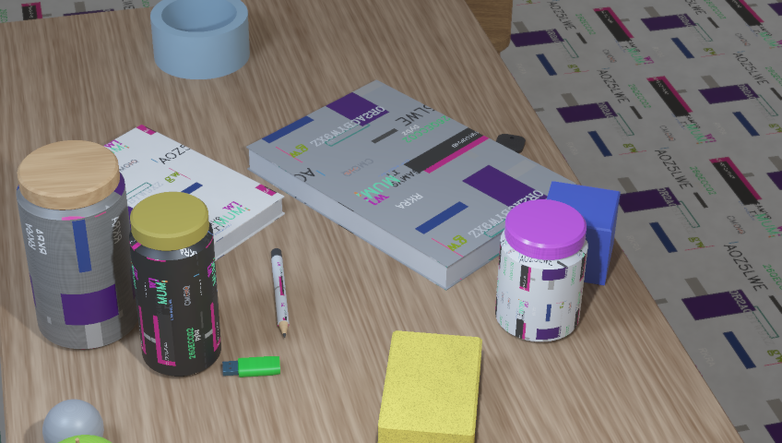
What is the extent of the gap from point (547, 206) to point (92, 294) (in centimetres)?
35.4

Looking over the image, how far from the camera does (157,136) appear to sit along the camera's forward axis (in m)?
1.349

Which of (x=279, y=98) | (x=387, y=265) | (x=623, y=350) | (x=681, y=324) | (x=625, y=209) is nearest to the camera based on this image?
(x=623, y=350)

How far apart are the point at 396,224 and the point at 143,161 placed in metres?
0.248

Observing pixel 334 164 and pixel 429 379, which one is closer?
pixel 429 379

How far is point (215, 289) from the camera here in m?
1.091

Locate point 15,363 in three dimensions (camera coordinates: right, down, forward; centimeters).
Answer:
(-28.9, 10.9, 112.6)

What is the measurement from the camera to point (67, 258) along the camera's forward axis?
1.079m

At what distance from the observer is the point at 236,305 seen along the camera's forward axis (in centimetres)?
118.5

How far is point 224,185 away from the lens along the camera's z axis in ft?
4.222

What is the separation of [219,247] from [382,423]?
0.271 meters

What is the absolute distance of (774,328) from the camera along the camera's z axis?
250.0 cm

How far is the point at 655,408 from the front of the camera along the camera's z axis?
1.097 meters

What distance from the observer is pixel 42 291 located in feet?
3.634

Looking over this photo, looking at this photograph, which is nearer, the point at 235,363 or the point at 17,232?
the point at 235,363

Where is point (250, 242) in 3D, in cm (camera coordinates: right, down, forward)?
(-12.1, 1.8, 125.4)

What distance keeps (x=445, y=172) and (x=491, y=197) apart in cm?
5.3
